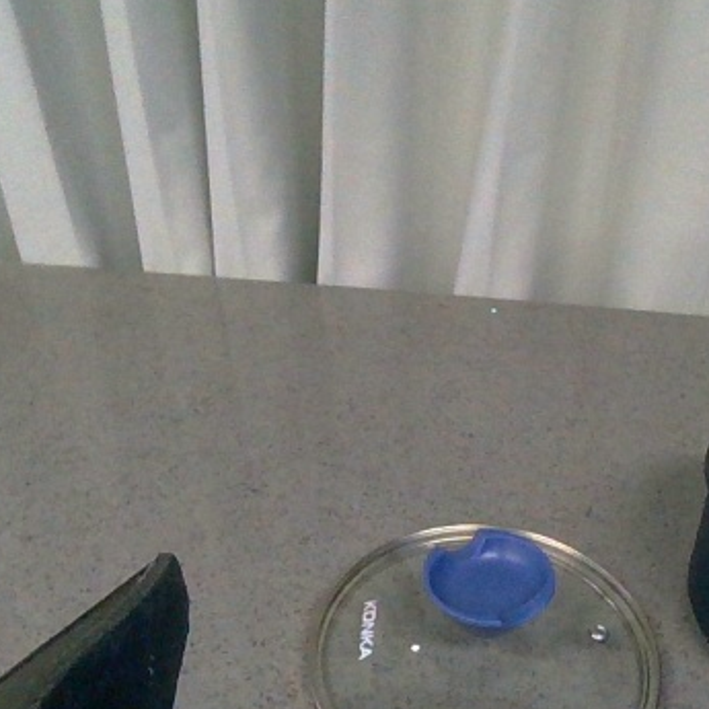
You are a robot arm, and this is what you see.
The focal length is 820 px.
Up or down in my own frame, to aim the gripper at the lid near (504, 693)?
down
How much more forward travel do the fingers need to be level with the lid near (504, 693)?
roughly 18.8 cm
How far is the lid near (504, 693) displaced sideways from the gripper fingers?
2.5 cm to the right
